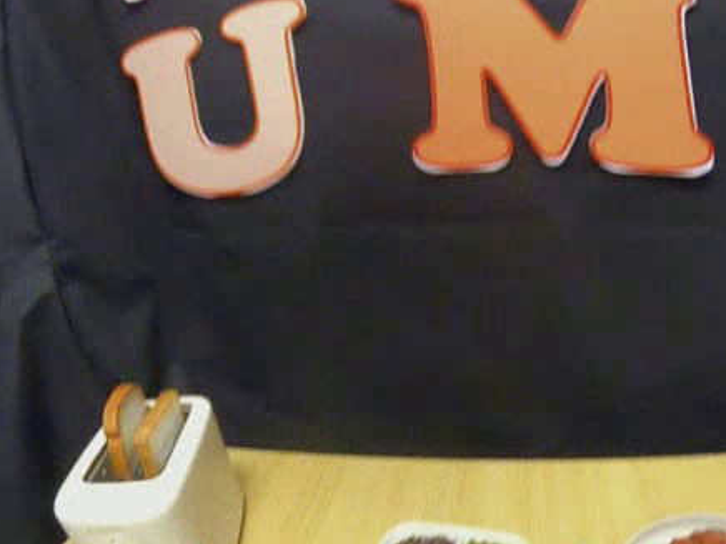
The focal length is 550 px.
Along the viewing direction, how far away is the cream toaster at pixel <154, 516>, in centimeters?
37.1 centimeters.
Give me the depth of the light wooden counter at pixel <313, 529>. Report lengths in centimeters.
56.2 centimeters.
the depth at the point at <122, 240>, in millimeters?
831 millimeters.
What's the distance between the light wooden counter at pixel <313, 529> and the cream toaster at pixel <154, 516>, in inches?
9.9 inches.
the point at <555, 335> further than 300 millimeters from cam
Yes.
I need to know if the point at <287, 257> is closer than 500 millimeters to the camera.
No.
